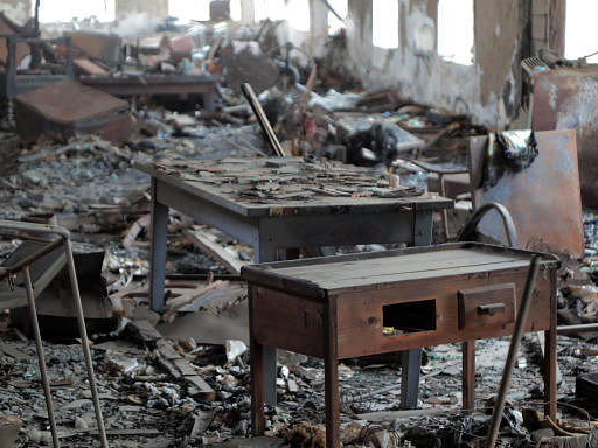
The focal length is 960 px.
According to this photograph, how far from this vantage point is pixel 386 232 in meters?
4.72

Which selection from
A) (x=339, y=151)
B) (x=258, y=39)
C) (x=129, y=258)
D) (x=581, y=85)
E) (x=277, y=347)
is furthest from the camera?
(x=258, y=39)

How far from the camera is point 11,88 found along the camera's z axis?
50.5 ft

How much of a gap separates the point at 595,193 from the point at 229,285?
4.63 metres

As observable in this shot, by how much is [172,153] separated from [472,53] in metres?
4.76

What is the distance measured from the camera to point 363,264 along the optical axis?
383 centimetres

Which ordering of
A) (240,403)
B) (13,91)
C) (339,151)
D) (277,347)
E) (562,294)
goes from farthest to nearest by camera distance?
1. (13,91)
2. (339,151)
3. (562,294)
4. (240,403)
5. (277,347)

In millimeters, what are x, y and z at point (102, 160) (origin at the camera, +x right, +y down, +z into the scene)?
(-2539, -821, 12405)

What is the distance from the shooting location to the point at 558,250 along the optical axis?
762 cm

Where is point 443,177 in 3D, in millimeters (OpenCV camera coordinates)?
(1313, -420, 8747)

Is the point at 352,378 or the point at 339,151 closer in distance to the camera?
the point at 352,378

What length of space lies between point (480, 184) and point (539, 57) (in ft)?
10.9

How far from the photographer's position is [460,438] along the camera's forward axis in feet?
12.6

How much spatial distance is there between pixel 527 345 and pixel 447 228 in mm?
2414

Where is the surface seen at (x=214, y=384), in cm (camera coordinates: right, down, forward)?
(-45, 85, 509)

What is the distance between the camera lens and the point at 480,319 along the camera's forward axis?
3.58 m

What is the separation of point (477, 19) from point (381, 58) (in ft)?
15.7

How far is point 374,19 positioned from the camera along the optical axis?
63.1 ft

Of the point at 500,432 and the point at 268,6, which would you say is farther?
the point at 268,6

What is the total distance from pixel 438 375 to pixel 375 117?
10.7 metres

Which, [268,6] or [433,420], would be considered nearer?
[433,420]

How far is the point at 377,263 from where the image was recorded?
3.85 meters

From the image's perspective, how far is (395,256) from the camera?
3999 mm
